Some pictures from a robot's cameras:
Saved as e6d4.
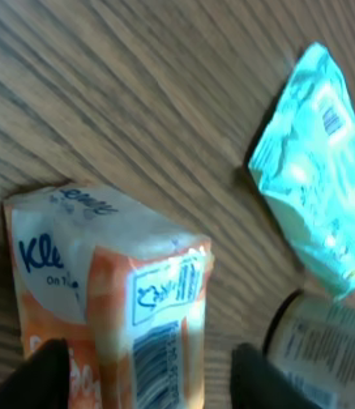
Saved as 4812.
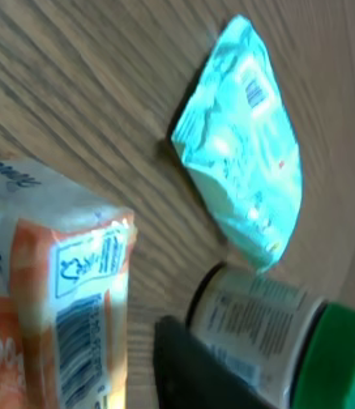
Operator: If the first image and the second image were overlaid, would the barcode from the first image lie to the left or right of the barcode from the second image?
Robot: right
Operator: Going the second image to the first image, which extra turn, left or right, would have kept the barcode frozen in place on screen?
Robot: right
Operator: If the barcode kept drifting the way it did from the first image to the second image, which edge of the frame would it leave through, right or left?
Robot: left
